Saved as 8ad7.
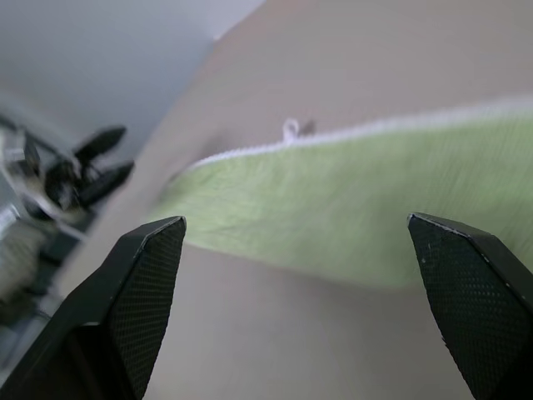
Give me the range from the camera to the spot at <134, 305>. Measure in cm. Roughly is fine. 6cm
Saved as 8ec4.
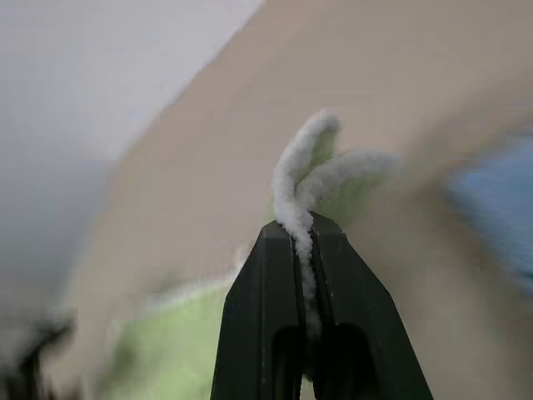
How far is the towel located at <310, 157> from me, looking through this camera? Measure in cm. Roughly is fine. 10cm
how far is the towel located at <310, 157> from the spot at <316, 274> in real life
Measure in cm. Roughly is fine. 4cm
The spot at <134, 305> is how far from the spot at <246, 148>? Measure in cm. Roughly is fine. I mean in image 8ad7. 32cm
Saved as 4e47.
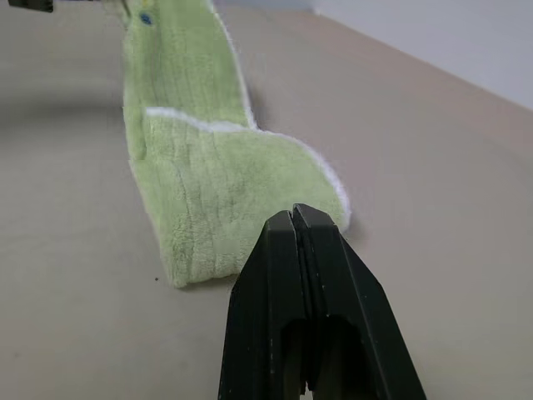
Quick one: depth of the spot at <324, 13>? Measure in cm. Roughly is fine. 83cm
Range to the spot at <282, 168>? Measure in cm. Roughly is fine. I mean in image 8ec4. 9cm
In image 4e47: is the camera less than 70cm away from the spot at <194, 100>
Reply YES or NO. YES
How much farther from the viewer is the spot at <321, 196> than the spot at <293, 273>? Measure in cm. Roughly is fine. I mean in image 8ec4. 3cm
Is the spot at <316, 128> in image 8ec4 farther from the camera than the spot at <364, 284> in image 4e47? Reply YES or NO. YES
